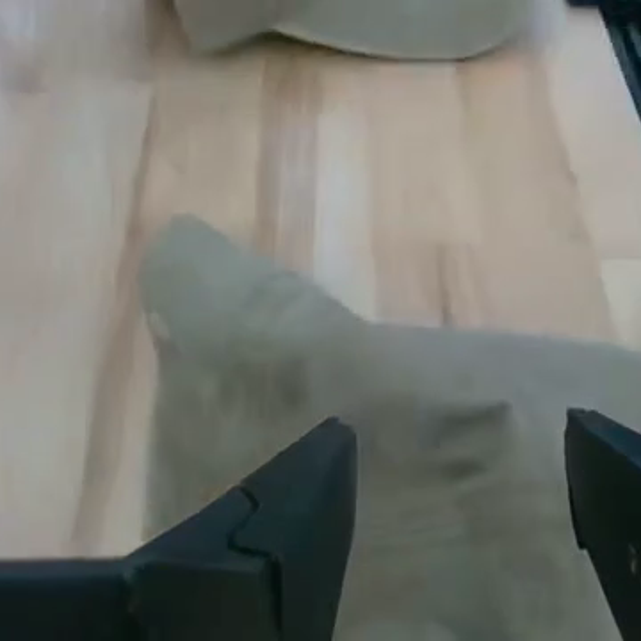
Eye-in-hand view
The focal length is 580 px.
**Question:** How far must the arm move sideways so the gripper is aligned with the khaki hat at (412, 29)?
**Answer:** 0.7 cm to the left

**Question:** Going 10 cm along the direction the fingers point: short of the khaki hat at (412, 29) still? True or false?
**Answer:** True

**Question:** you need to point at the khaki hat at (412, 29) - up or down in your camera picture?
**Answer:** Up

